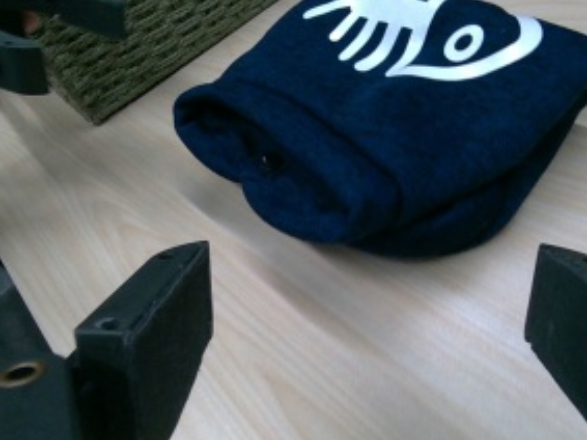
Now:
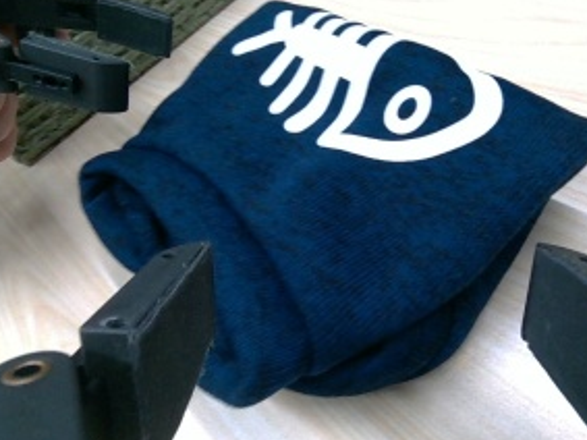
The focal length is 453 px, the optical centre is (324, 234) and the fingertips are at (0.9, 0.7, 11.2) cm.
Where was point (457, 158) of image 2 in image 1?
[507, 72]
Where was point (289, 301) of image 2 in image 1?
[378, 167]
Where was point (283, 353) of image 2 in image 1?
[381, 196]
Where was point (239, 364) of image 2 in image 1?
[345, 204]
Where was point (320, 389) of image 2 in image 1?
[398, 244]
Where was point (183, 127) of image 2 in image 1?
[267, 68]
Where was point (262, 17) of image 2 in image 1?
out of view
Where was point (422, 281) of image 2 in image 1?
[486, 150]
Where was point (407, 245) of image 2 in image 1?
[470, 133]
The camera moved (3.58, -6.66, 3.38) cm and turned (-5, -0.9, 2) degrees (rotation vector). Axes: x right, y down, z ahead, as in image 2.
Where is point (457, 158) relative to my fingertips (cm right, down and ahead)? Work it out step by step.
Same point in image 1: (507, 72)
Lens distortion: small
With the camera's turn undone = (507, 72) rotated by (5, 0.9, -2) degrees = (516, 18)
Disparity in y = 18 - 158 = -140 px
Pixels from centre = 18 - 234 = -216 px
Depth = (focal length · move down - pixels from centre · move ahead) / disparity = (453 · (-6.66) - (-216) · 3.38) / (-140) = (-3016.98 - (-730.08)) / (-140) = -2286.9 / (-140) = 16.3 cm
Right of the camera = (x - centre x) · depth / focal length = (457 - 324) · 16.3 / 453 = 4.8 cm
Down from the camera = (y - centre y) · depth / focal length = (158 - 234) · 16.3 / 453 = -2.7 cm
Offset = (right, down, depth) - fingertips = (4.8, -2.7, 16.3) - (0.9, 0.7, 11.2) = (3.9, -3.4, 5.1) cm
Would closing now pinch that exact spot? no
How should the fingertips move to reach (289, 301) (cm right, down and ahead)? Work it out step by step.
Same point in image 1: (378, 167)
Lens distortion: small
With the camera's turn undone = (378, 167) rotated by (5, 0.9, -2) degrees = (383, 124)
Disparity in y = 124 - 301 = -177 px
Pixels from centre = 124 - 234 = -110 px
Depth = (focal length · move down - pixels from centre · move ahead) / disparity = (453 · (-6.66) - (-110) · 3.38) / (-177) = (-3016.98 - (-371.8)) / (-177) = -2645.18 / (-177) = 14.9 cm
Right of the camera = (x - centre x) · depth / focal length = (289 - 324) · 14.9 / 453 = -1.2 cm
Down from the camera = (y - centre y) · depth / focal length = (301 - 234) · 14.9 / 453 = 2.2 cm
Offset = (right, down, depth) - fingertips = (-1.2, 2.2, 14.9) - (0.9, 0.7, 11.2) = (-2.1, 1.5, 3.7) cm
Would closing now pinch that exact spot? no
